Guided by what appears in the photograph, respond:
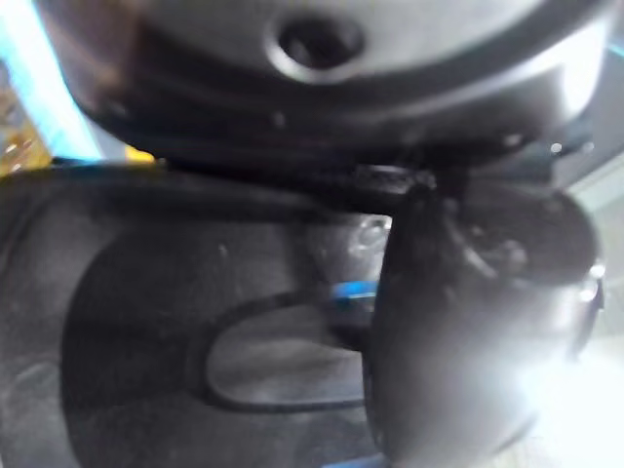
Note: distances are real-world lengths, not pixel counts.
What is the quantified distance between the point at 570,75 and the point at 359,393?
93 mm

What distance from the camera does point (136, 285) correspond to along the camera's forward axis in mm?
78

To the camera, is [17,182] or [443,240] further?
[17,182]

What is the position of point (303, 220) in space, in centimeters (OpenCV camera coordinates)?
(-0.6, -1.0, 9.3)

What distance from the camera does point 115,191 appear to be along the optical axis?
75 millimetres

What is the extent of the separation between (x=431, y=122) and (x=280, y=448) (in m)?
0.098

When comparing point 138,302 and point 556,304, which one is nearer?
point 556,304

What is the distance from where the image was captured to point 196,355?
0.083 m

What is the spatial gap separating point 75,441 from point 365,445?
3.14 inches

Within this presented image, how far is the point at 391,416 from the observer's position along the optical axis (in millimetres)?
69

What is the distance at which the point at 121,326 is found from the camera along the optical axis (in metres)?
0.077

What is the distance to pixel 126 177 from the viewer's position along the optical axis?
0.075m

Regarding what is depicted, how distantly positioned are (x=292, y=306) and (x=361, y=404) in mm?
40

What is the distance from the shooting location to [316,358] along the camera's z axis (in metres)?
0.096

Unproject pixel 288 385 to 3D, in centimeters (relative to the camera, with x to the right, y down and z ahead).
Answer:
(-1.1, 4.3, 9.4)

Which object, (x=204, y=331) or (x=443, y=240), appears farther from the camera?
(x=204, y=331)

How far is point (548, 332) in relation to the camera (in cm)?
4.6

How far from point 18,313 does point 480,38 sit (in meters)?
0.107

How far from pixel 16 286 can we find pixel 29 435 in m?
0.034

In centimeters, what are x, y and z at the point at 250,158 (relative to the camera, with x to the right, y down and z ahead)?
(-1.6, -2.0, 6.3)

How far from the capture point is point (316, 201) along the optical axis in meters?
0.089
